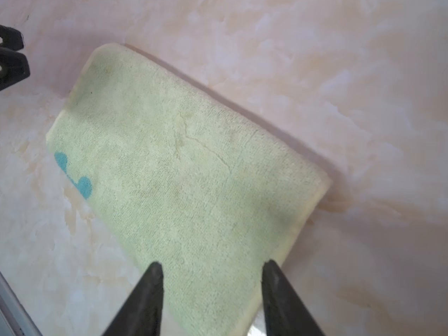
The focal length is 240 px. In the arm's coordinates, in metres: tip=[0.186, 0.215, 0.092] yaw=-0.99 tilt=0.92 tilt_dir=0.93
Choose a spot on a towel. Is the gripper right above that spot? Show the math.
Towel: at (184, 165)
Going straight down, the gripper lands at: (247, 261)
Gap right in the image ≈ -0.045 m
Gap up in the image ≈ 0.062 m
Image right, in the arm's axes = (cos(yaw), sin(yaw)) = (cos(-0.99), sin(-0.99)) = (0.549, -0.836)
Image up, in the arm's axes = (-sin(yaw), cos(yaw)) = (0.836, 0.549)
Move = gap right × image right + gap up × image up = -0.045 × (0.549, -0.836) + 0.062 × (0.836, 0.549) = (0.027, 0.072) m
Target = tip + move = (0.186, 0.215) + (0.027, 0.072) = (0.213, 0.287) m
Length of the move = √(0.027² + 0.072²) = 0.077 m
Lined up (within 0.02 m)? 0.077 ≥ 0.02, so no
